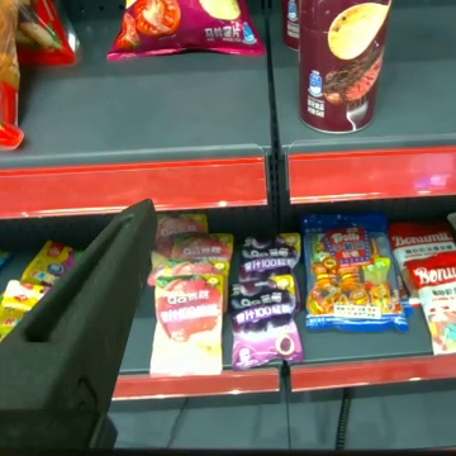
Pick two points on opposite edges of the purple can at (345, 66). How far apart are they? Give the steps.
True span: about 6.4 cm
Edges: (299, 66), (381, 66)
Apparent span = 381 - 299 = 82 px
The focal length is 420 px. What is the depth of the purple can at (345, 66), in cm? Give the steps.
Distance from the camera = focal length * true span / apparent span = 420 * 6.4 / 82 = 32.8 cm
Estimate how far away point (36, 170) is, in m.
0.336
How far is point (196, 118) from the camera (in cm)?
37.0
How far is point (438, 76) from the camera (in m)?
0.418
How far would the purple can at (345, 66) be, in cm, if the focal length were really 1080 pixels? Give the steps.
Distance from the camera = focal length * true span / apparent span = 1080 * 6.4 / 82 = 84.3 cm
